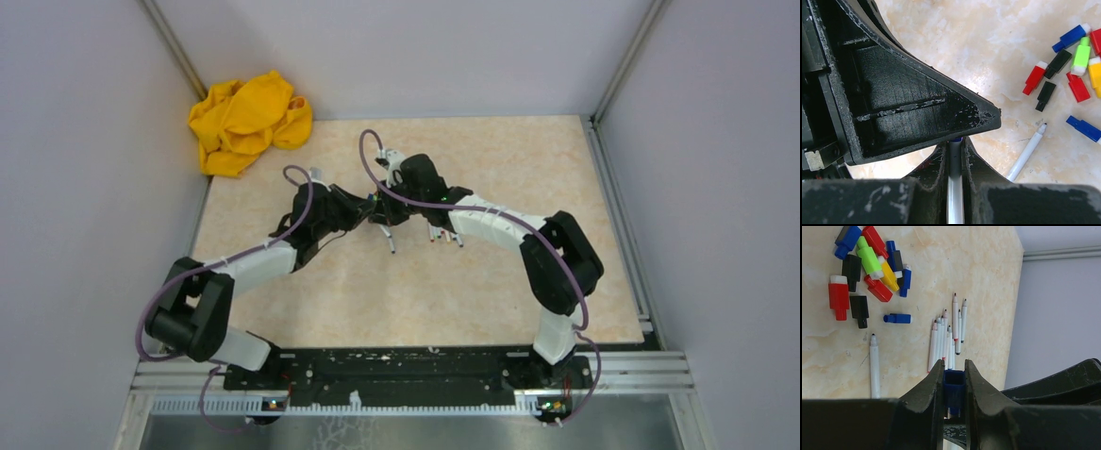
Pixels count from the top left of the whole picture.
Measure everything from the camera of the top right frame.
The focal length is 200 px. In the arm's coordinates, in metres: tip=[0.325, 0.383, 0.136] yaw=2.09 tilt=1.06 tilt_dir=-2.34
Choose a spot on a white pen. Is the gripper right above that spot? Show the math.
White pen: pixel (955, 189)
Where the gripper would land: (957, 141)
Offset right in the picture ≈ 0.013 m
Offset up in the picture ≈ -0.027 m
Picture right, in the arm's axes = (cos(yaw), sin(yaw)) = (cos(2.09), sin(2.09)) = (-0.496, 0.868)
Picture up, in the arm's axes = (-sin(yaw), cos(yaw)) = (-0.868, -0.496)
Move = offset right × picture right + offset up × picture up = 0.013 × (-0.496, 0.868) + (-0.027) × (-0.868, -0.496) = (0.017, 0.025) m
New position = tip + move = (0.325, 0.383) + (0.017, 0.025) = (0.342, 0.408) m
Length of the move = √(0.017² + 0.025²) = 0.030 m
Lined up (within 0.02 m)? 0.030 ≥ 0.02, so no
